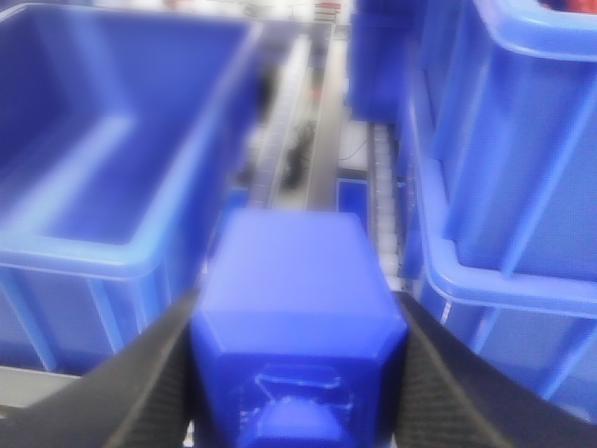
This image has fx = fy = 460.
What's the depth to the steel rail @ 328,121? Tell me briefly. About 758 millimetres.
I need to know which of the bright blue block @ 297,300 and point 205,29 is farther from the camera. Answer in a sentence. It's point 205,29.
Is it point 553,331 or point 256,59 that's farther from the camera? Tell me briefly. Farther: point 256,59
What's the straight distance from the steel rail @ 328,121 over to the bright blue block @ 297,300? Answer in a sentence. That's roughly 681 millimetres.
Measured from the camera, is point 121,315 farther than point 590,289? yes
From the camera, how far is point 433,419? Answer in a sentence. I'd estimate 80 millimetres.
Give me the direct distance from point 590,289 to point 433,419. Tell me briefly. Somewhere around 260 millimetres.
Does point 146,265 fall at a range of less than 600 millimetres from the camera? yes
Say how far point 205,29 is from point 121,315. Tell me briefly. Roughly 457 millimetres.
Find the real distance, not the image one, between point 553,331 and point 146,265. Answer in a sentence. They're about 277 millimetres apart.
